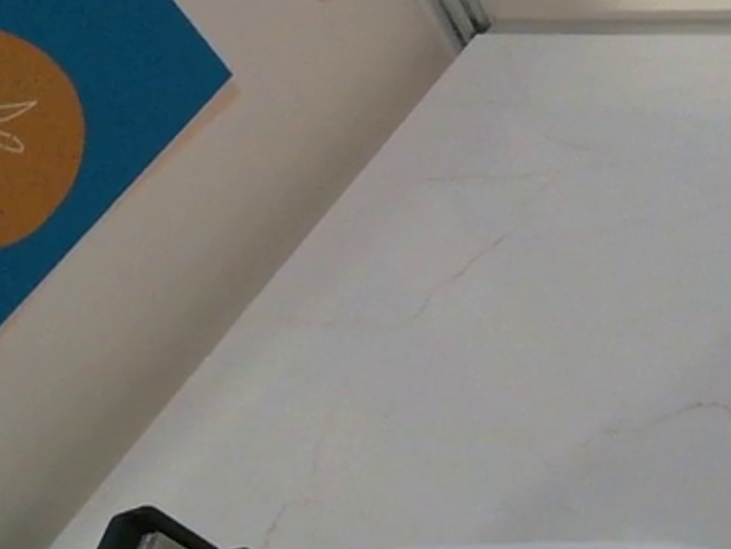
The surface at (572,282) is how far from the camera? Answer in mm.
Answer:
Roughly 522 millimetres from the viewpoint.
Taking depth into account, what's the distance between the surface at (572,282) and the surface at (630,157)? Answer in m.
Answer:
Looks like 0.116 metres.
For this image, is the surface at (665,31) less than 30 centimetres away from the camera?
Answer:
No.
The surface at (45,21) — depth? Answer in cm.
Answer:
Depth: 61.4 centimetres.
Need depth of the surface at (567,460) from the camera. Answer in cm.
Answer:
43.6 centimetres or so.
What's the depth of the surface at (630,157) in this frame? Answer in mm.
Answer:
571 millimetres from the camera.
